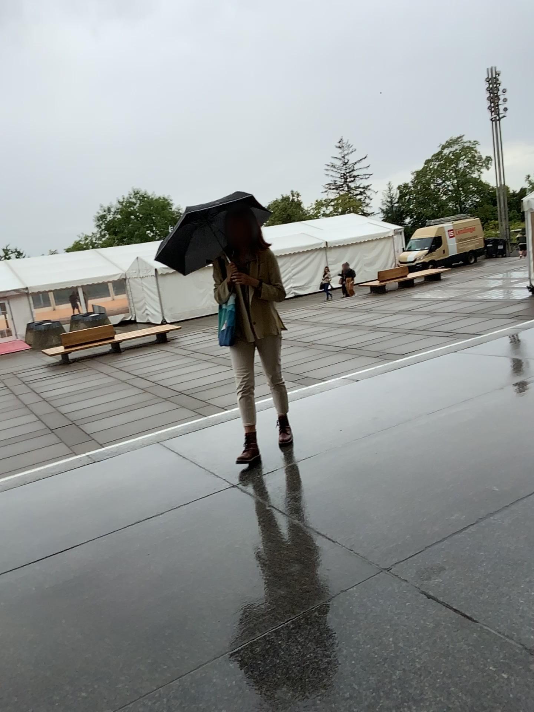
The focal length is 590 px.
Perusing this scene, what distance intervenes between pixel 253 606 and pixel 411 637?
657 millimetres

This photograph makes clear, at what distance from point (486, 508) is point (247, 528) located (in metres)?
1.22

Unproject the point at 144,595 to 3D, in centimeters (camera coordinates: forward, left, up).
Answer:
(262, 55, -107)

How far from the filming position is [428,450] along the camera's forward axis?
3.81 meters

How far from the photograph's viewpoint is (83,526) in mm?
3461

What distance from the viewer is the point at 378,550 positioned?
2.69m

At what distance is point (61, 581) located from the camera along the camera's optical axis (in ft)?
9.36

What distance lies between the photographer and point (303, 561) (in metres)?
2.70

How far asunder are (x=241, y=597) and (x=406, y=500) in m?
1.10

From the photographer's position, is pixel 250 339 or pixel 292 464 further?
pixel 250 339

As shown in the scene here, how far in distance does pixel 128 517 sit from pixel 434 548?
70.0 inches

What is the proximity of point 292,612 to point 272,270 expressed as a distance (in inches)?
93.7

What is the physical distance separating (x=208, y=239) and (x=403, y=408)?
2.04 metres

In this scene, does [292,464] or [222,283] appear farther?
[222,283]

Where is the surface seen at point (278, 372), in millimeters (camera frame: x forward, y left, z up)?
(4191, -71, -133)

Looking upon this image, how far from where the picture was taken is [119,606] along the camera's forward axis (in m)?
2.57

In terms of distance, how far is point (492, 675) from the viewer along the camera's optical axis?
186 centimetres

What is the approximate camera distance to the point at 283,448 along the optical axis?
3.54 m

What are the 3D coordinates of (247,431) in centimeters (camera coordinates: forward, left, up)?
(373, 13, -49)

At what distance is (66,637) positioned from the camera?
2406mm
